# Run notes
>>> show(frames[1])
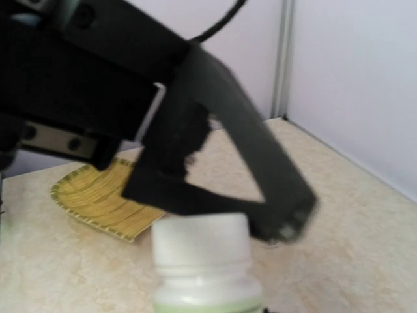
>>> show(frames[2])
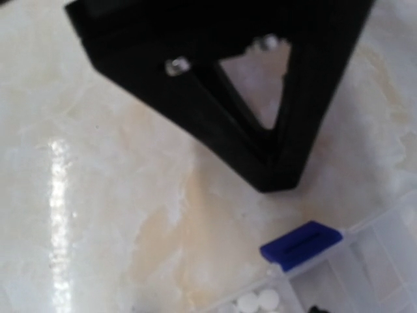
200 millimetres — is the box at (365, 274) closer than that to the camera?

Yes

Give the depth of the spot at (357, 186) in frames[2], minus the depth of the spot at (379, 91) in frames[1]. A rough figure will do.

-507 millimetres

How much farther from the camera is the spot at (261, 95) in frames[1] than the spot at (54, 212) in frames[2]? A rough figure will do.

795 millimetres

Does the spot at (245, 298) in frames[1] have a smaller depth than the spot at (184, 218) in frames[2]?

Yes

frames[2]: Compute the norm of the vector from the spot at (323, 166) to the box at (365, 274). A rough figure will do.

49 millimetres

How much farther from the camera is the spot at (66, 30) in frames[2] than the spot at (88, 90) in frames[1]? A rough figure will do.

46 millimetres

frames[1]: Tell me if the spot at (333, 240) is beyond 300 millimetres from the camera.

Yes

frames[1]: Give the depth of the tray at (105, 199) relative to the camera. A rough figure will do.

572 millimetres

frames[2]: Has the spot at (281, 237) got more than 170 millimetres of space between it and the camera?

No

